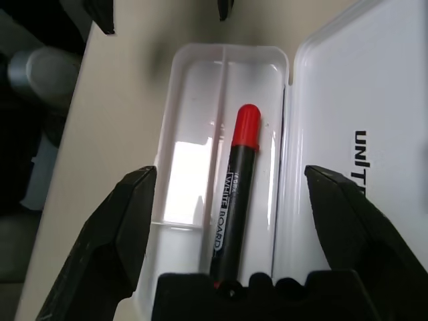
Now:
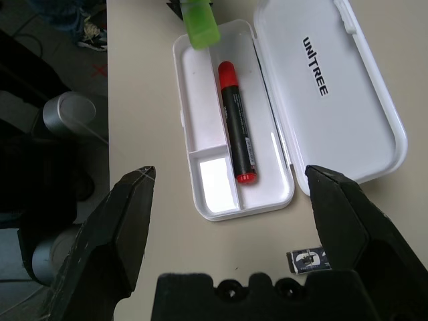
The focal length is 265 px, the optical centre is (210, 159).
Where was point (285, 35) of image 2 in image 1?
[331, 106]
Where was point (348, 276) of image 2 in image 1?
on the gripper
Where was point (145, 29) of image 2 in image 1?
[148, 13]
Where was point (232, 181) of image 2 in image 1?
hidden
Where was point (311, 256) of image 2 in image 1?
out of view
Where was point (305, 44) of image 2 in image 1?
[357, 140]
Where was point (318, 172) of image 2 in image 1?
on the gripper
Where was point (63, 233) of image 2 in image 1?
[0, 219]
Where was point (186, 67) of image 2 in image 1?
[186, 88]
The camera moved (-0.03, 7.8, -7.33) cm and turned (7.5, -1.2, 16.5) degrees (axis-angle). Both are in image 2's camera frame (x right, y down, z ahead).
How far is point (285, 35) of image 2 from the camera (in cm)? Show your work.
Same point in image 1: (331, 106)
Lens distortion: small
With the camera's turn undone = (331, 106) rotated by (-7.5, 1.2, -16.5) degrees = (320, 108)
Parallax in y = 108 - 35 = 73 px
Pixels from centre = 108 - 159 = -51 px
Depth = (focal length · move down - pixels from centre · move ahead) / parallax = (265 · 7.8 - (-51) · (-7.33)) / 73 = (2067 - 373.83) / 73 = 1693.17 / 73 = 23.2 cm
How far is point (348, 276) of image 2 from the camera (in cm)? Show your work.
Same point in image 1: it moves with the camera, so can't triangulate
Estimated depth ≈ 6.0 cm
